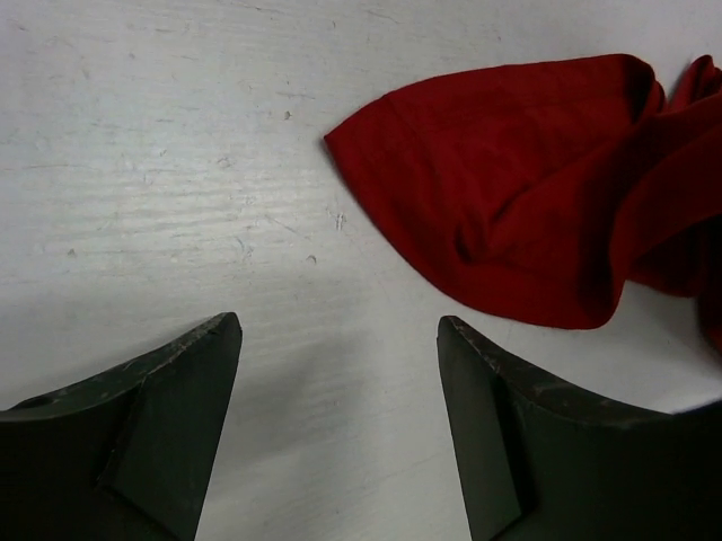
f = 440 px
pixel 35,330 ↔ pixel 619,90 distance (cm):
33.0
distant one of pixel 619,90, pixel 79,344:
pixel 619,90
closer: pixel 166,145 or pixel 343,321:
pixel 166,145
pixel 87,496 depth estimate (cm):
6.7
